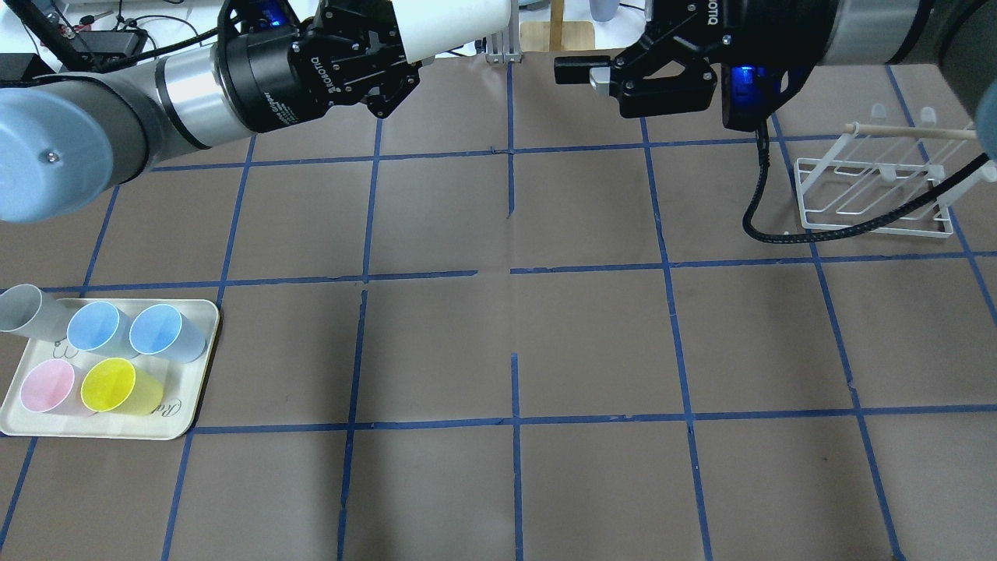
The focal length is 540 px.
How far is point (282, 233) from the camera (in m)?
0.939
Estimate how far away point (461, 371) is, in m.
0.820
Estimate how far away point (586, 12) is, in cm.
120.6
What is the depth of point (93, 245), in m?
0.948
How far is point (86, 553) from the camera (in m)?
0.743
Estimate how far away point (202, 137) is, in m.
0.440
